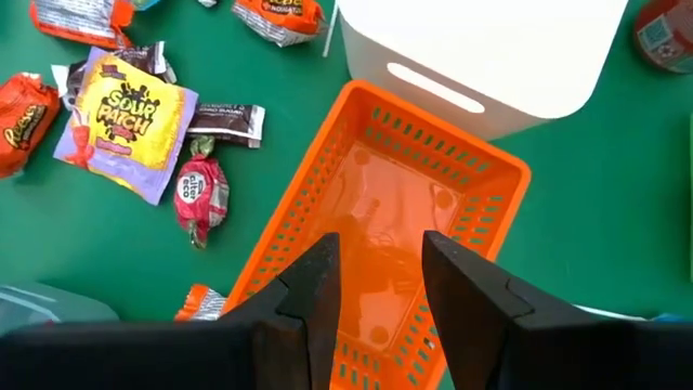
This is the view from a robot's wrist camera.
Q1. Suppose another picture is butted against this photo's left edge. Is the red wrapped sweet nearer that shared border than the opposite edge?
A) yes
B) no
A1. A)

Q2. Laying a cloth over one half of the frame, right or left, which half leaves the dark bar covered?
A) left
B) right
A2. A)

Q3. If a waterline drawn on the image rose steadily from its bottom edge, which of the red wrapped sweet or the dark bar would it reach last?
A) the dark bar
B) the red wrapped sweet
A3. A)

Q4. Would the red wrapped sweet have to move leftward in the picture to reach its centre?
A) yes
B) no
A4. B)

